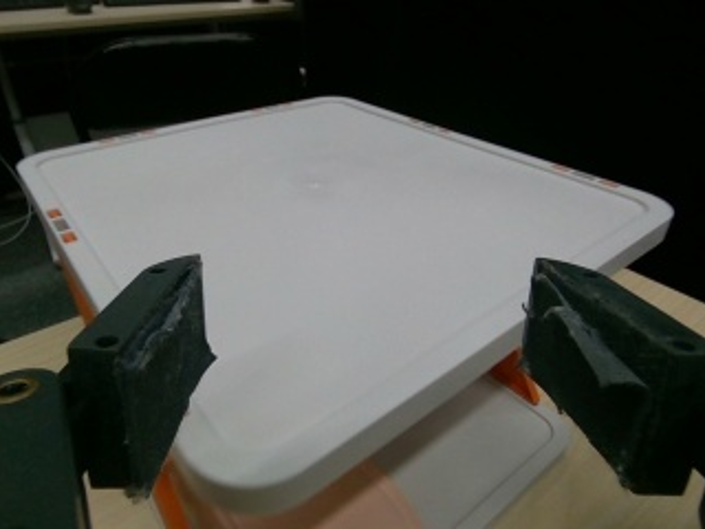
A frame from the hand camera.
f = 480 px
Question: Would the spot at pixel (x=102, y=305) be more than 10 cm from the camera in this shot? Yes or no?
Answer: Yes

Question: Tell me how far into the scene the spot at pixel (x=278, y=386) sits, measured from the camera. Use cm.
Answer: About 14 cm from the camera.

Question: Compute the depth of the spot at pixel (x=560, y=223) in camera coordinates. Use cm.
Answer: Roughly 22 cm.

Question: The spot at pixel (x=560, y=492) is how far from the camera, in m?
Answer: That's 0.30 m.

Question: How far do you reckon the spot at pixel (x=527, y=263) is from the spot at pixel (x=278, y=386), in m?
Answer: It's about 0.12 m.

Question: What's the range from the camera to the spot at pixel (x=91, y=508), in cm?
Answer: I'd say 27 cm.

